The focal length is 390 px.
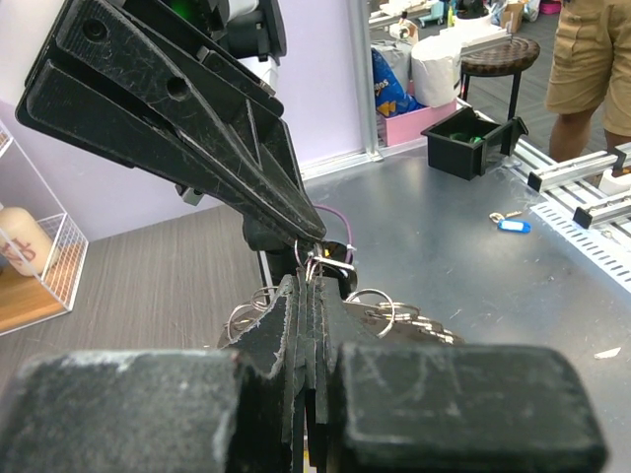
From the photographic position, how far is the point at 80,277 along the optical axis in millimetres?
725

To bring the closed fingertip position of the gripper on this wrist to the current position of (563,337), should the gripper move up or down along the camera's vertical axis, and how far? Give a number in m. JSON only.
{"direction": "down", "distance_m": 0.104}

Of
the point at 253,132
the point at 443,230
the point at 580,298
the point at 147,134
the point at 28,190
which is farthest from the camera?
the point at 28,190

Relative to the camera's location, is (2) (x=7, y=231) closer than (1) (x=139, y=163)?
No

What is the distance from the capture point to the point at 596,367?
44.1 cm

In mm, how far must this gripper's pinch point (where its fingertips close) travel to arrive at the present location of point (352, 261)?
490

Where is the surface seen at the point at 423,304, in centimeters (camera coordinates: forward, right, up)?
(54.8, 15.2, -9.3)

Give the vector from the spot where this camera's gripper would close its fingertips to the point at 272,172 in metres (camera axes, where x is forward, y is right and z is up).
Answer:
(0.022, -0.016, 0.047)

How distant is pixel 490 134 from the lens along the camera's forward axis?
69.2 cm

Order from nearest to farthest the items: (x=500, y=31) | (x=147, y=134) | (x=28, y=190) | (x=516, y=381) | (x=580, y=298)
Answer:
(x=516, y=381) → (x=147, y=134) → (x=580, y=298) → (x=28, y=190) → (x=500, y=31)

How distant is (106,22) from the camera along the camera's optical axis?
13.4 cm

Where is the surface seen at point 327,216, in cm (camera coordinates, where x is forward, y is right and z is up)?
(73.4, 2.2, 4.2)

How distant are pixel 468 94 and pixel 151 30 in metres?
2.969

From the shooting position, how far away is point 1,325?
64.7 centimetres

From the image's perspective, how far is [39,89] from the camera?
137mm

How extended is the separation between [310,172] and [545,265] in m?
0.485

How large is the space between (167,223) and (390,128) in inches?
20.61

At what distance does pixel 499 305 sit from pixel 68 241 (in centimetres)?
79.2

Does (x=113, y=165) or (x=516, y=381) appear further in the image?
(x=113, y=165)

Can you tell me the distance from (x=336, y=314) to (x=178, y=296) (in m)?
0.596

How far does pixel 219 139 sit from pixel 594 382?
0.489 meters

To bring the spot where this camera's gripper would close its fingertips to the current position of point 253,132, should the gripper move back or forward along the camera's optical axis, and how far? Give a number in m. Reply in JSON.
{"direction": "forward", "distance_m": 0.030}

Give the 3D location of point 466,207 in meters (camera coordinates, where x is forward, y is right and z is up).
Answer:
(0.685, 0.267, 0.055)

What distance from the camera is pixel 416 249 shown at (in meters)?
0.631

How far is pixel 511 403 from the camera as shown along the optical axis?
0.032m

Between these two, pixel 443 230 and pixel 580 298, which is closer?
pixel 580 298

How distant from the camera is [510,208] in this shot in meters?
0.663
